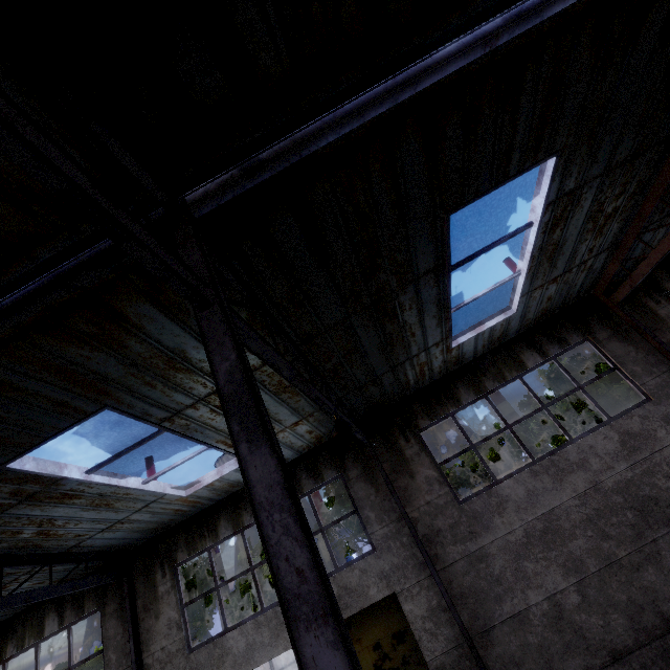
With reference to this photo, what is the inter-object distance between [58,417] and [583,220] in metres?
10.1

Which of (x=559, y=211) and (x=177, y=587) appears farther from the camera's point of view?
(x=177, y=587)

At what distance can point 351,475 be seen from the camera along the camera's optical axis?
9492mm

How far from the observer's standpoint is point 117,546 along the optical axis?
31.6 feet

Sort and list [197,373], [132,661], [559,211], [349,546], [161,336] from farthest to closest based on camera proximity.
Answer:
[349,546], [132,661], [559,211], [197,373], [161,336]

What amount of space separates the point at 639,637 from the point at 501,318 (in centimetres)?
708

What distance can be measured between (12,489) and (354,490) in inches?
286

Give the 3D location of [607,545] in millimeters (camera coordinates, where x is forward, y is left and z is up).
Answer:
(7520, -6121, -4735)

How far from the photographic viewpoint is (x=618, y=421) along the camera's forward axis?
845 centimetres

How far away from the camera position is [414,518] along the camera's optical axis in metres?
8.67

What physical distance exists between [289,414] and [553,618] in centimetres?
723

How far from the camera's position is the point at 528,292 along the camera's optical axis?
8.24 meters

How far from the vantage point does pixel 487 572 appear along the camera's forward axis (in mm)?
7855

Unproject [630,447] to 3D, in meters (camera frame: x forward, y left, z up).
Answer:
(8.16, -7.21, -2.74)

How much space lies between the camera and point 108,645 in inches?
363

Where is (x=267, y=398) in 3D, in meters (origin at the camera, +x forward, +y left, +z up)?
(6.99, 1.41, -1.32)

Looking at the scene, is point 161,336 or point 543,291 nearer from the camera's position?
point 161,336

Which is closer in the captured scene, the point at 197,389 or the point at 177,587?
the point at 197,389

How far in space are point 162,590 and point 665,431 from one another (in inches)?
545

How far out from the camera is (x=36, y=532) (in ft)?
23.7

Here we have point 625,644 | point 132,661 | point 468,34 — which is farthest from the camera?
point 132,661

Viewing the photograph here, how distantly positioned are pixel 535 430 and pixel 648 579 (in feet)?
65.2

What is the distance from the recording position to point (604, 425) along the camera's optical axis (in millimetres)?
8539
